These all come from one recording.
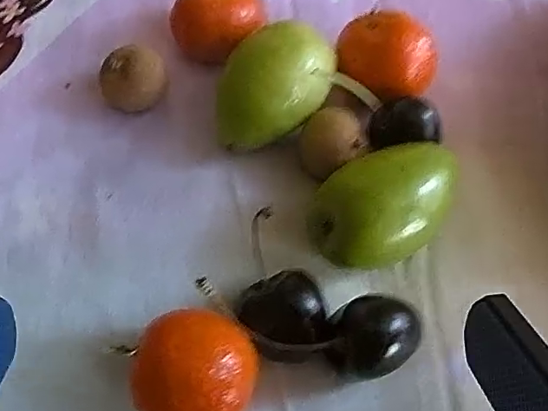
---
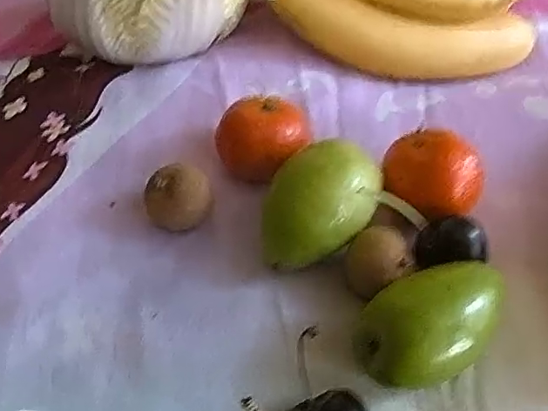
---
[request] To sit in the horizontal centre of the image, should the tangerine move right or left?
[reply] left
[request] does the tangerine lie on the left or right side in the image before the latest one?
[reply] right
